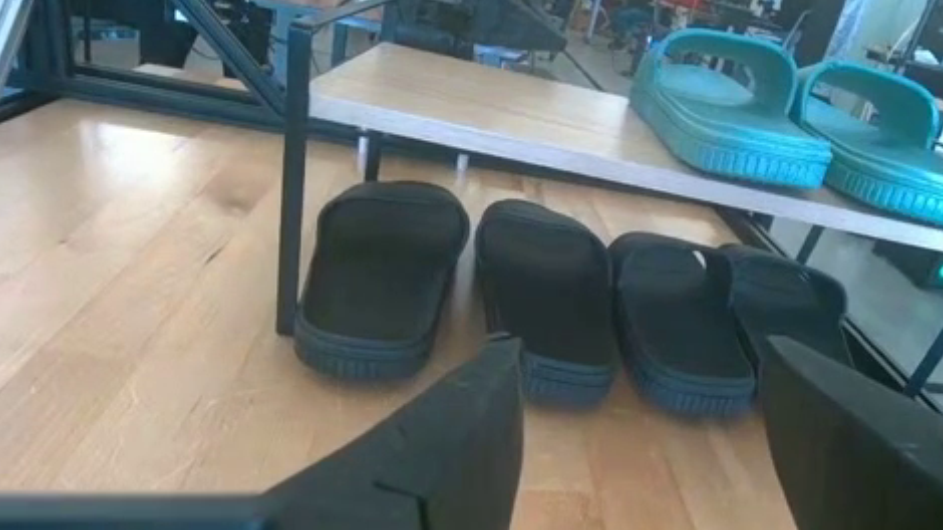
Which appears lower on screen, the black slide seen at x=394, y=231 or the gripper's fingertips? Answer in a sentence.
The gripper's fingertips are lower in the picture.
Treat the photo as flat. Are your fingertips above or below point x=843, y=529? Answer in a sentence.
In the photo, the fingertips are above point x=843, y=529.
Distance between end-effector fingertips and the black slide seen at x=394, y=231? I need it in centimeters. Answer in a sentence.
The distance separating the black slide seen at x=394, y=231 from the fingertips is 38.2 centimeters.
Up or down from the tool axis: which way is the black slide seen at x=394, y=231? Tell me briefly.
It's down in the gripper's frame.
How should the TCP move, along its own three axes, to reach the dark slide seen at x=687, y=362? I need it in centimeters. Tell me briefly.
You'd move 6.2 centimeters right, 14.2 centimeters down and 27.2 centimeters forward.
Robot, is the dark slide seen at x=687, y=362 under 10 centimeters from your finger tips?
nope
